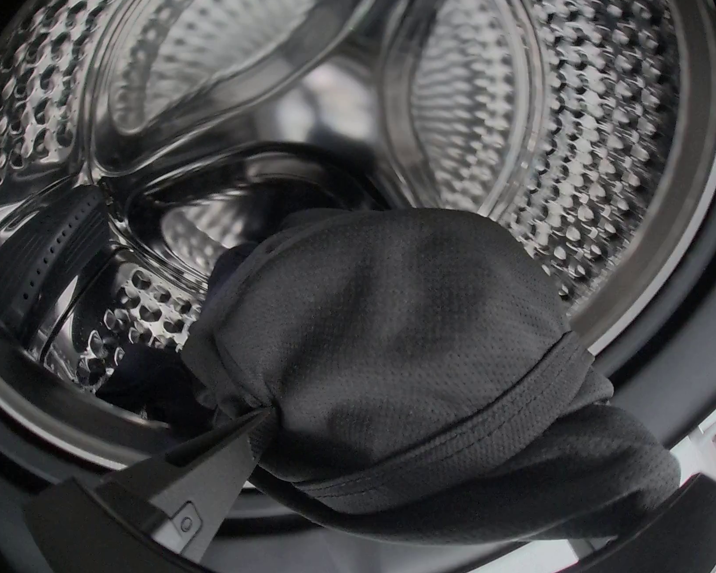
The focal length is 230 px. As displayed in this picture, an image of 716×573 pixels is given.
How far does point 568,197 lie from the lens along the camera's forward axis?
185 mm

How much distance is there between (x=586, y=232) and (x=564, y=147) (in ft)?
0.34

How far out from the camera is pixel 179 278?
24.7 centimetres

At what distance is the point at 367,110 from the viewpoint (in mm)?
164

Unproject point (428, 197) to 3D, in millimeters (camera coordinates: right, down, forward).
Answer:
(78, -102, 241)

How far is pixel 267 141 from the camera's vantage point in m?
0.17

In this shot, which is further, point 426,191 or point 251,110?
point 426,191

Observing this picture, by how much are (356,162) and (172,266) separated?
24.4 cm

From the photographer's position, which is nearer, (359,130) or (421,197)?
(359,130)

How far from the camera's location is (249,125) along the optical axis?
0.515 feet

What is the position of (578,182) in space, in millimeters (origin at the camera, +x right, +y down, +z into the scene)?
(237, -120, 169)

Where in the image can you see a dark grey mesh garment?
[401,341]

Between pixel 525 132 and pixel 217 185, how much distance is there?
1.189 ft

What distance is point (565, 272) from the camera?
195mm

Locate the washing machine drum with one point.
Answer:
(488,95)

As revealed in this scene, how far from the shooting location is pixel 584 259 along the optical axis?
0.17 m

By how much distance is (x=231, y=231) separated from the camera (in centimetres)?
24.0
